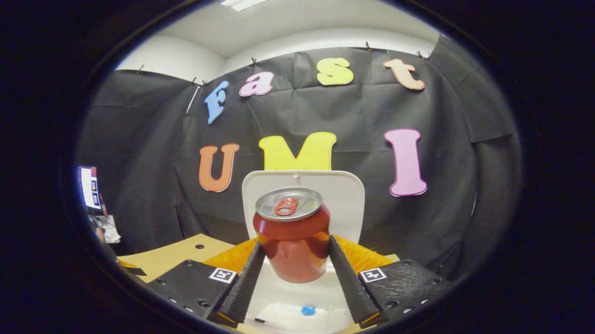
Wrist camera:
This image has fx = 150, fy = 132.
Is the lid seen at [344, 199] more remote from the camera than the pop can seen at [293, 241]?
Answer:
Yep
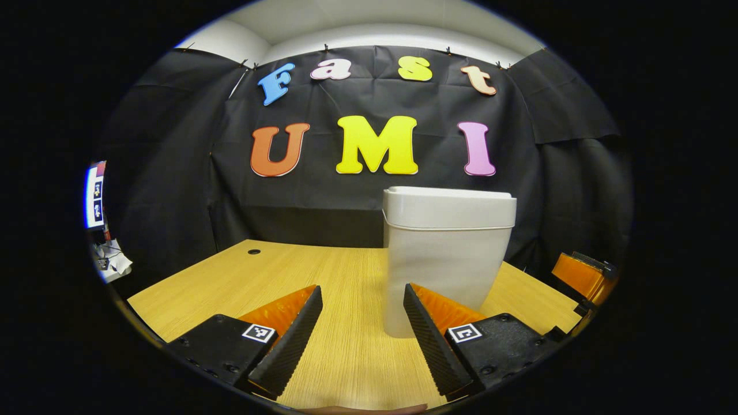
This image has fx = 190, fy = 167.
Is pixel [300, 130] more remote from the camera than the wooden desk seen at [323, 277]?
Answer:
Yep
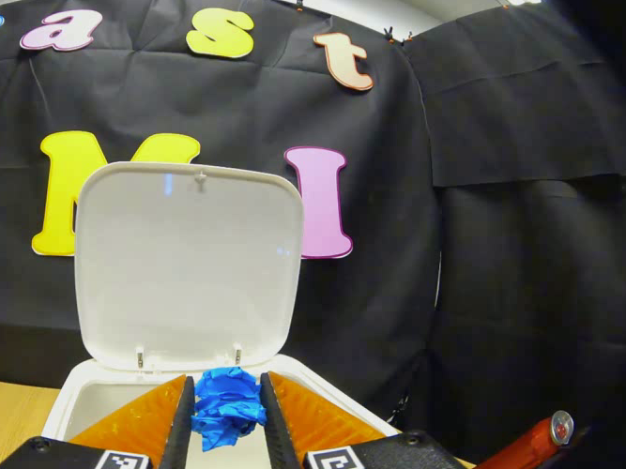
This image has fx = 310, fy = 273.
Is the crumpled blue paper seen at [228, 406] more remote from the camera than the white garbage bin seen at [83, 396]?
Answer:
Nope
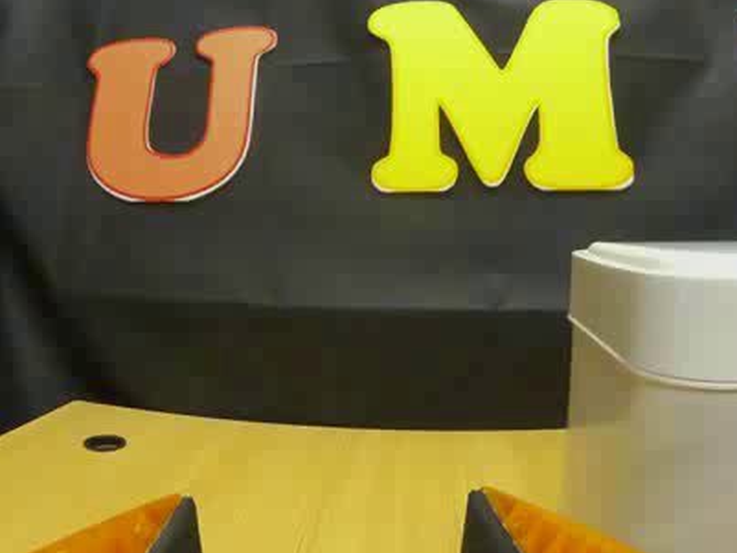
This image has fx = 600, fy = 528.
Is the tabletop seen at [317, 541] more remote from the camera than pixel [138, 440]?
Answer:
Nope
